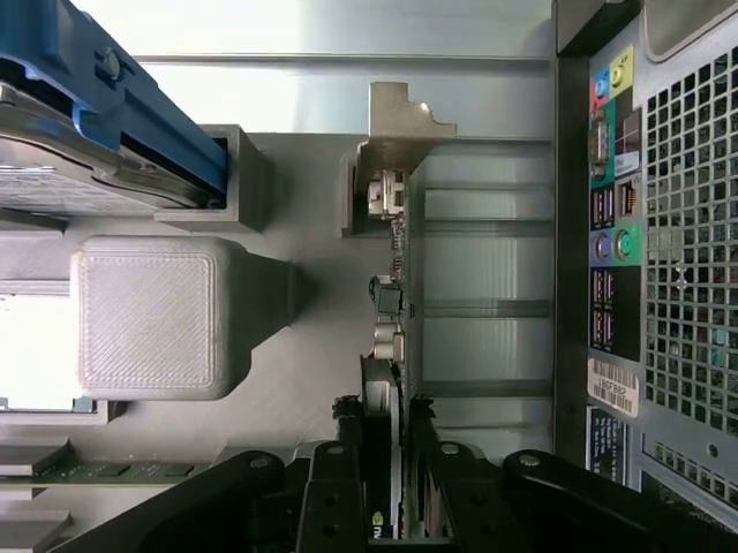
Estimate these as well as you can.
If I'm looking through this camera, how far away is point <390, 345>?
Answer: 15.4 cm
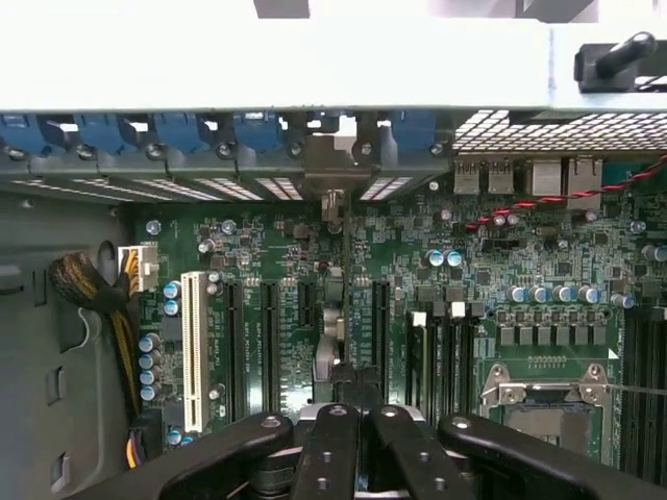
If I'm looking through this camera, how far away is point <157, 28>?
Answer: 7.6 cm
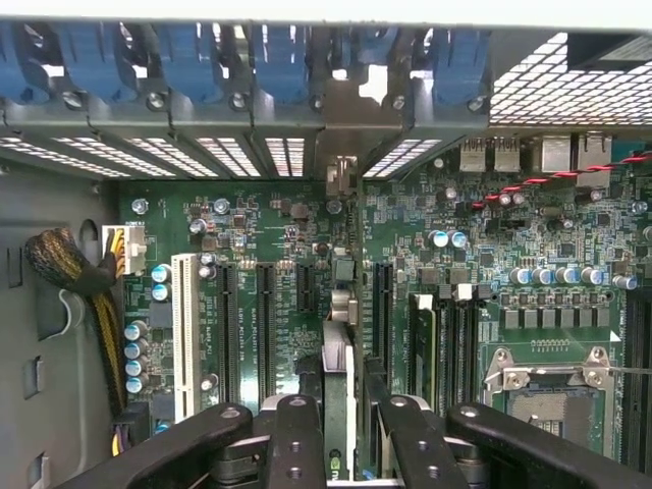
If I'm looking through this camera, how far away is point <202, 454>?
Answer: 8.8 cm
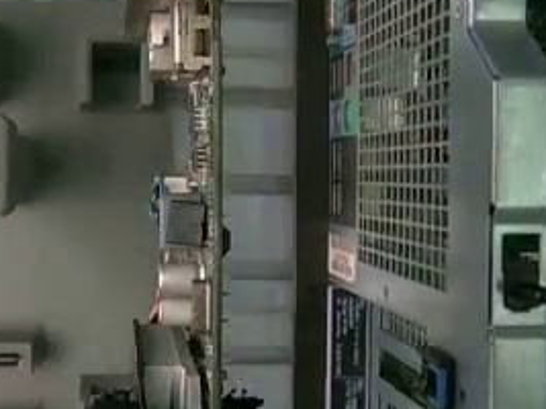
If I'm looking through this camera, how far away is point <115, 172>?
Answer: 35.9 cm
